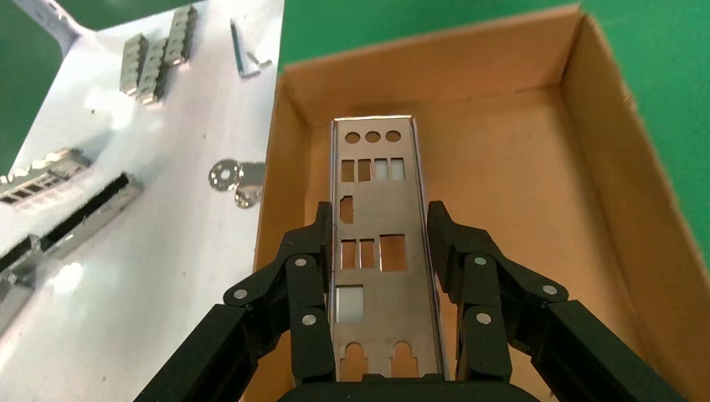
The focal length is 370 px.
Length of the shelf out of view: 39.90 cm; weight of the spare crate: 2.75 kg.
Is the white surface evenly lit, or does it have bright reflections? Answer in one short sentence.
It has a few bright reflections on it.
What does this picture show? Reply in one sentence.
A black gripper holds a flat metal plate with cutouts over an open cardboard box, beside a white surface with several metal parts on it.
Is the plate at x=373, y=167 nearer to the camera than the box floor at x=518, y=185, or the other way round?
The plate.
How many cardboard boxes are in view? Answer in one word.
One
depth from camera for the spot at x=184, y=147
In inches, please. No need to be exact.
18in.
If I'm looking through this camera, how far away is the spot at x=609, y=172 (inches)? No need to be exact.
7in.
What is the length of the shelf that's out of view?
39.90 cm
